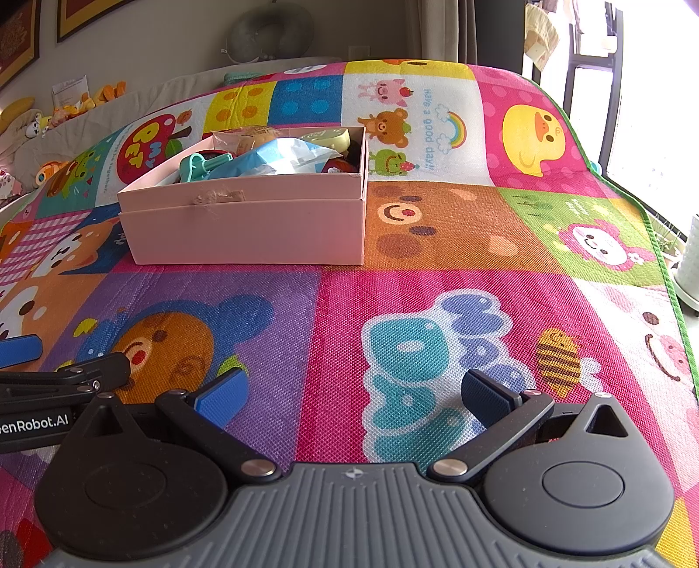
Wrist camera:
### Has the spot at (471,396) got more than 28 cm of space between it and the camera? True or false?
False

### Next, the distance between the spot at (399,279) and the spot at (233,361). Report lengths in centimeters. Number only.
12.1

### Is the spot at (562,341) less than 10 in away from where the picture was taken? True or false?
True

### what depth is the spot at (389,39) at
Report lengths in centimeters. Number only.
93.1

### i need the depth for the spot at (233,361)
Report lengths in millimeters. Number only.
165

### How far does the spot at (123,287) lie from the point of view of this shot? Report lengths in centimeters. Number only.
21.5

